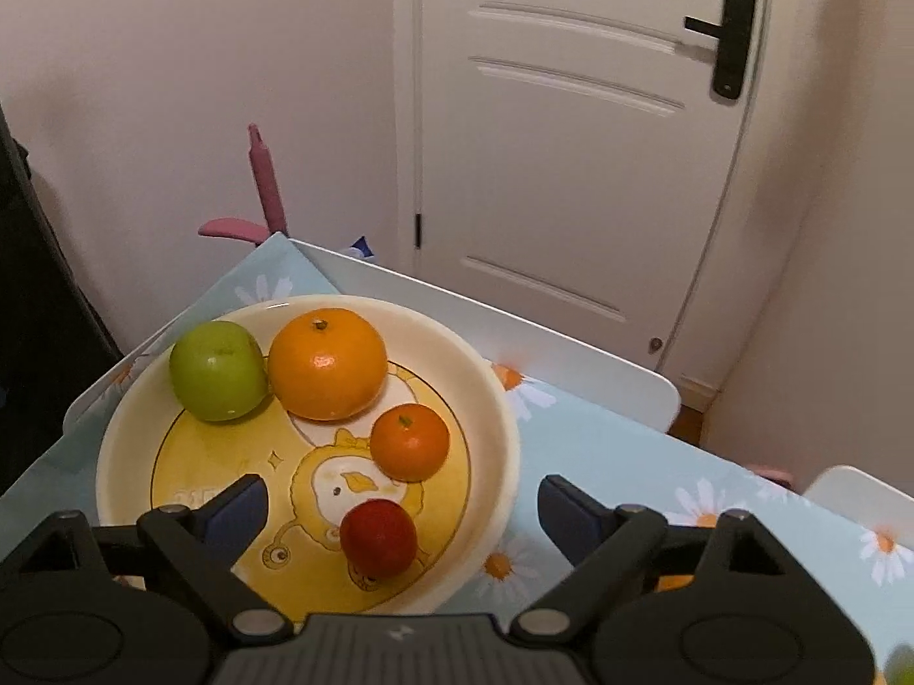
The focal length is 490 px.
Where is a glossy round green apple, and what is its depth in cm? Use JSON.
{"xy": [217, 370], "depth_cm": 22.7}
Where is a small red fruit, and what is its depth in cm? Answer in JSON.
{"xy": [376, 531], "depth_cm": 18.5}
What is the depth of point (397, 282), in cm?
29.3
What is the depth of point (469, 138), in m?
1.108
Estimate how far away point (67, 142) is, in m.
0.514
